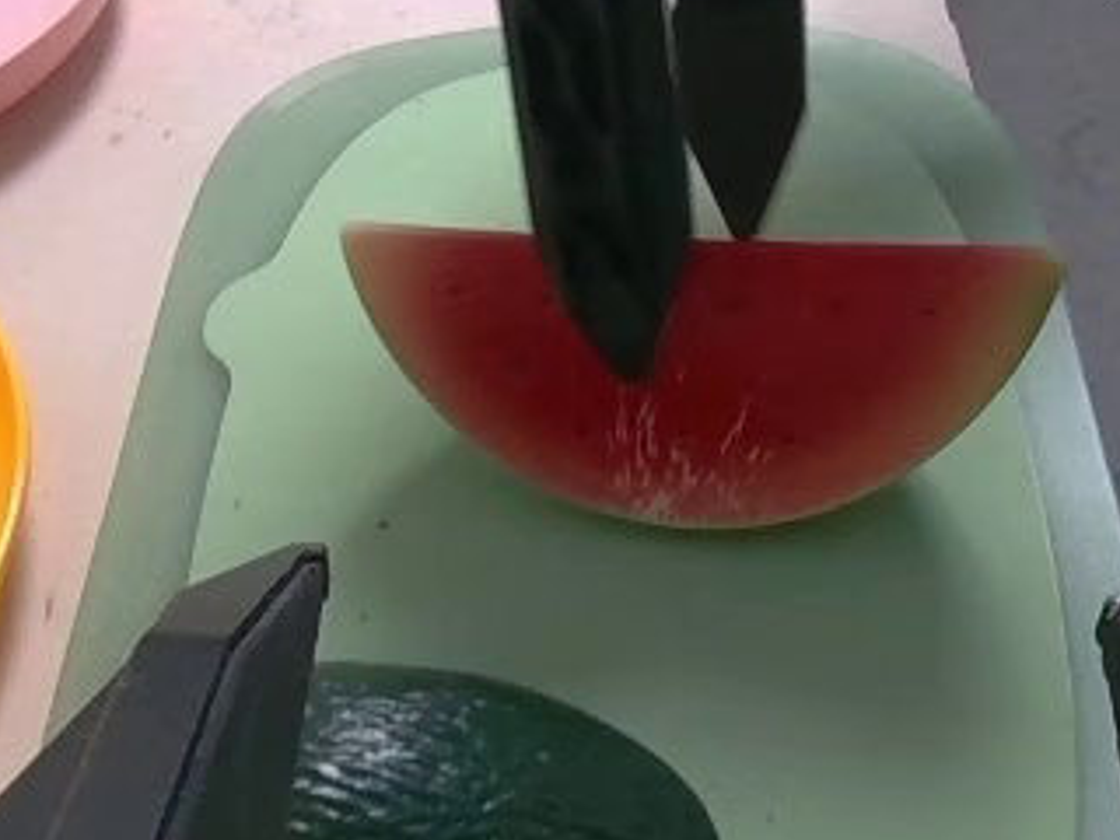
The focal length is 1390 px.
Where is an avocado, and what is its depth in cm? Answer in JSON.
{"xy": [484, 838], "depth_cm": 20.6}
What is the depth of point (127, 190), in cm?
38.1
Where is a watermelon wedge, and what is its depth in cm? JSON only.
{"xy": [820, 365], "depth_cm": 25.8}
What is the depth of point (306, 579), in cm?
11.9
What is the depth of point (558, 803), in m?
0.214
